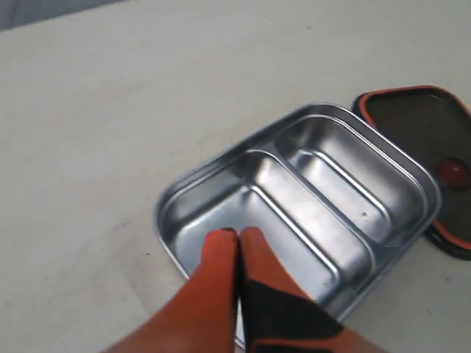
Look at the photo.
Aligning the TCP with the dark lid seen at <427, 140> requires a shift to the right.
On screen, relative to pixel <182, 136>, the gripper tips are lower.
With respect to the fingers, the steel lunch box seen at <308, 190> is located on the right.
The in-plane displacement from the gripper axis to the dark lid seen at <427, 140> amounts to 226 mm right and 57 mm down.
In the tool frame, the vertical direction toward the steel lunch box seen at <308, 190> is down.
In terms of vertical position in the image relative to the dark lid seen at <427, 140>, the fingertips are further down.
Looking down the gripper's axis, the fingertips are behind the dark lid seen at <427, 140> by 309 mm.
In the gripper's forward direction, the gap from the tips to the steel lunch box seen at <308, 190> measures 180 mm.
